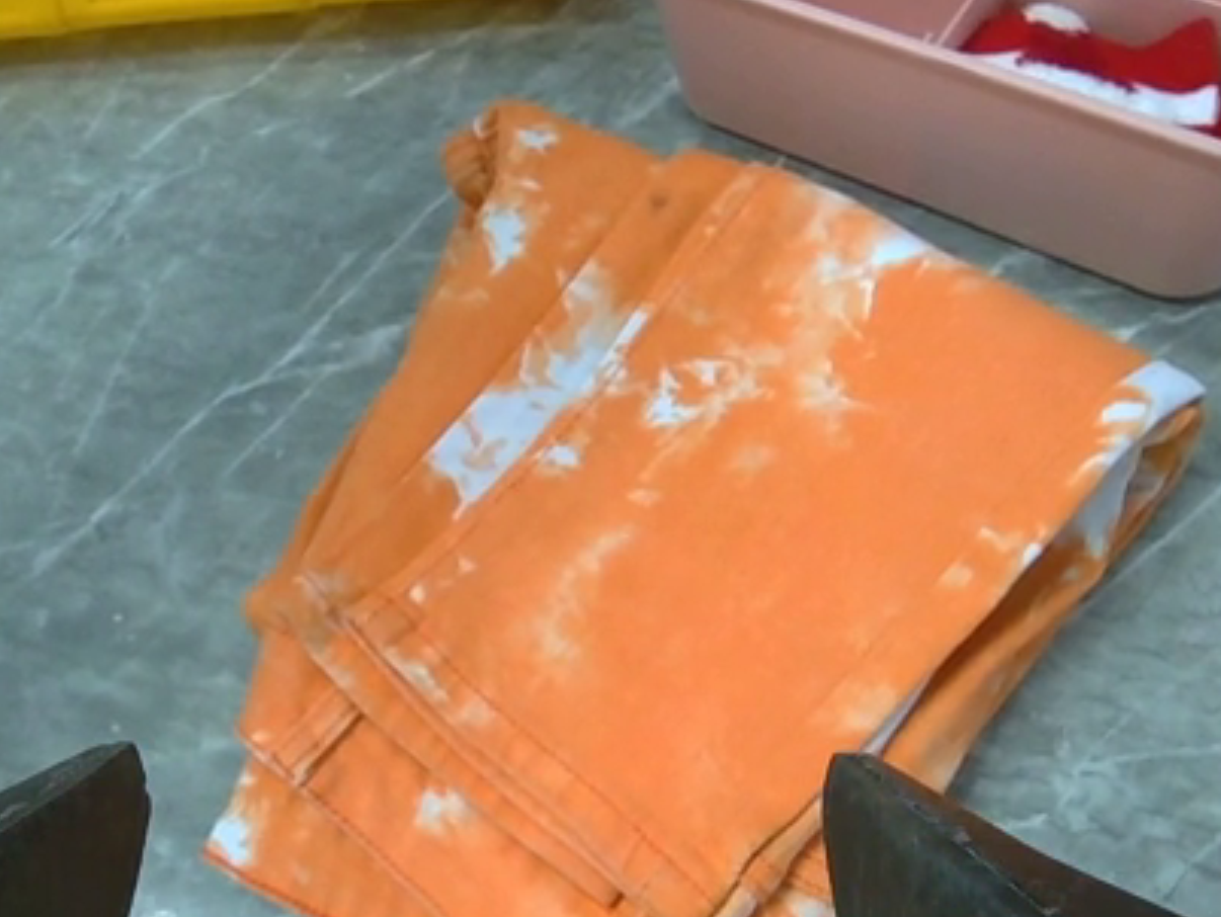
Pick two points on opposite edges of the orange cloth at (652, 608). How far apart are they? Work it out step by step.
Actual size ~ 22.0 cm
Edge pixels: (344, 449), (954, 764)
Size in the image = sqrt((954 - 344)**2 + (764 - 449)**2) = 687 px
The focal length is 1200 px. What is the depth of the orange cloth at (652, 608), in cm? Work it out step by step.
Distance = focal length * actual size / size in the image = 1200 * 22.0 / 687 = 38.4 cm
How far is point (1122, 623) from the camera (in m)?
0.37
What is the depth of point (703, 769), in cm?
34.8
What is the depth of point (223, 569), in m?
0.46
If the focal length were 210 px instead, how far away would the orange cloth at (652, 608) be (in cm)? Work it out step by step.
Distance = focal length * actual size / size in the image = 210 * 22.0 / 687 = 6.7 cm
